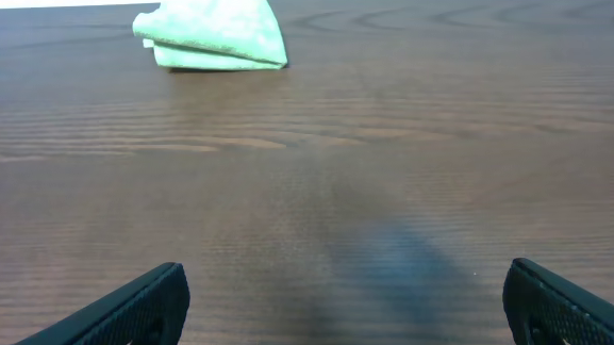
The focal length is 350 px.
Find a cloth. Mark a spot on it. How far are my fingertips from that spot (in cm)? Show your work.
Where the fingertips would meet: at (336, 277), depth ≈ 9.5 cm
Cloth: at (215, 32), depth ≈ 37.4 cm
Forward = object depth - fingertip depth = 37.4 - 9.5 = 27.9 cm
Right of the fingertips ≈ -13.4 cm
Down from the fingertips ≈ -16.7 cm
Distance = sqrt(forward^2 + right^2 + down^2) = sqrt(27.9^2 + (-13.4)^2 + (-16.7)^2) = 35.2 cm
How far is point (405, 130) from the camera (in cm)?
33.2
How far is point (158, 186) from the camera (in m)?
0.291
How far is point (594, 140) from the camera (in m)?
0.318
